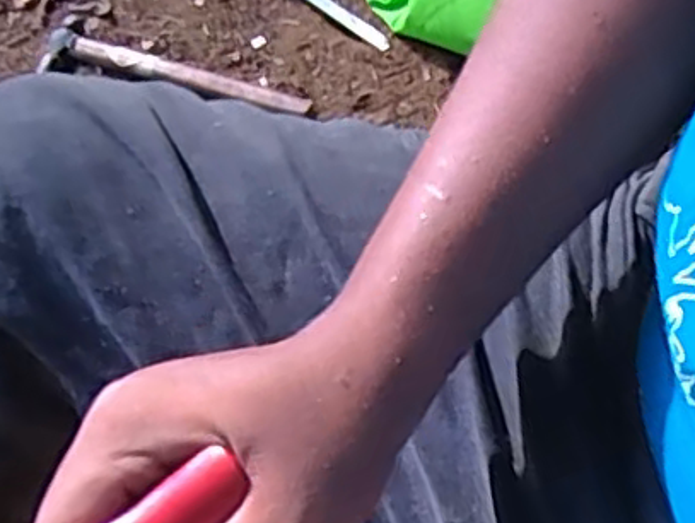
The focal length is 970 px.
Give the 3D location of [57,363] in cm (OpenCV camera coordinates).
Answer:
(-13.3, 4.6, 46.7)

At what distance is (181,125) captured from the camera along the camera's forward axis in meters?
0.47

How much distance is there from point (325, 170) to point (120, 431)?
191 millimetres

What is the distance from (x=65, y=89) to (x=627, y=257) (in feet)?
0.90

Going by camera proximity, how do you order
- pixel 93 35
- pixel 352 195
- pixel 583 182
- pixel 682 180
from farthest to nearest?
pixel 93 35 → pixel 352 195 → pixel 583 182 → pixel 682 180

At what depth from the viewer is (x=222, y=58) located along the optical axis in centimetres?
78.6

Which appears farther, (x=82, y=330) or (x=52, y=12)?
(x=52, y=12)

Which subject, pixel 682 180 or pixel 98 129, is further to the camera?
pixel 98 129

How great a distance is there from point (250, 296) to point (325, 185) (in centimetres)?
5.9

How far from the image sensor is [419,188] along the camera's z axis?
1.082 ft

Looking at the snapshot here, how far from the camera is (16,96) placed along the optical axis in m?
0.48

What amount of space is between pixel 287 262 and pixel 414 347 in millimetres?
133

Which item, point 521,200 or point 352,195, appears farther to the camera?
point 352,195

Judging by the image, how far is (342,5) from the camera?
2.622 ft

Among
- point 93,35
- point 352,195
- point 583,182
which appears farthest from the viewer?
point 93,35

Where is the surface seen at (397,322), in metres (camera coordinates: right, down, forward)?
(0.016, 0.019, 0.307)

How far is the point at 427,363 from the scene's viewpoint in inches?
12.24

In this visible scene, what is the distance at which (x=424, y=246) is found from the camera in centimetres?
31.5

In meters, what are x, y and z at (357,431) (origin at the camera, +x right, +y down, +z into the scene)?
(0.004, 0.049, 0.289)

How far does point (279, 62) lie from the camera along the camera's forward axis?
0.78m

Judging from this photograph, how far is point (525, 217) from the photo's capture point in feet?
1.07

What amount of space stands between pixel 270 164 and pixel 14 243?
12.6 centimetres

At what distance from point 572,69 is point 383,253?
92 mm
